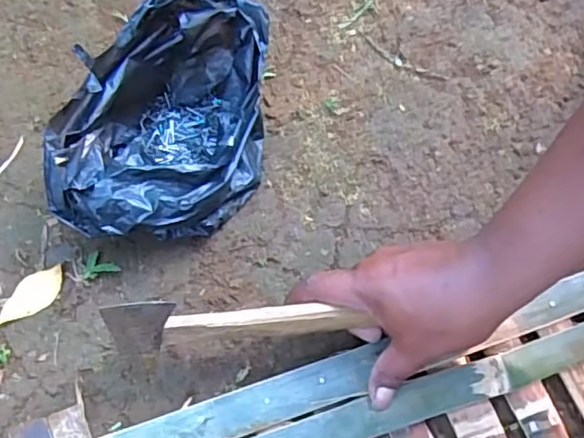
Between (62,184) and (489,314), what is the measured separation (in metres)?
0.308

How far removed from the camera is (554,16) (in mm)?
637

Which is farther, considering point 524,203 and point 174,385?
point 174,385

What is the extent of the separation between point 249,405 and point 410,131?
286 millimetres

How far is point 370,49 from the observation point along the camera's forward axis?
597 mm

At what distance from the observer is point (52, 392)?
44.5cm

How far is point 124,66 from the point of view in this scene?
18.36 inches

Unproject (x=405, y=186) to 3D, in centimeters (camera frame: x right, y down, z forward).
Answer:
(9.8, -2.8, 54.6)

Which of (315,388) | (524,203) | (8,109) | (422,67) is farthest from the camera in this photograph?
(422,67)

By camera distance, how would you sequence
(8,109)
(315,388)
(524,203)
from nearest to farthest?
(524,203) → (315,388) → (8,109)

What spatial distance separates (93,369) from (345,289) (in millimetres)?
205

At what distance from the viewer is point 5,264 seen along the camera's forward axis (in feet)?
1.574

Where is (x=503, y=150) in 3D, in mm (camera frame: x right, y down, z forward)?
(188, -61, 569)

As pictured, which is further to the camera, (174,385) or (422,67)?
(422,67)

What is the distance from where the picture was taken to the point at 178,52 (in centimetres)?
49.4

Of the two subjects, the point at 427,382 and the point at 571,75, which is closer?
the point at 427,382

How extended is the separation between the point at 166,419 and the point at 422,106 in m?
0.359

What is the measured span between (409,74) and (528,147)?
126 millimetres

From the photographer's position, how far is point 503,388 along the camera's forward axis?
46.7 centimetres

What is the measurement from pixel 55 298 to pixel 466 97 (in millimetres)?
411

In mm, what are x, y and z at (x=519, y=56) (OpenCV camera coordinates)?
(217, -157, 613)

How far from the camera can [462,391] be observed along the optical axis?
461 mm

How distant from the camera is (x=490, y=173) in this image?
0.561 meters
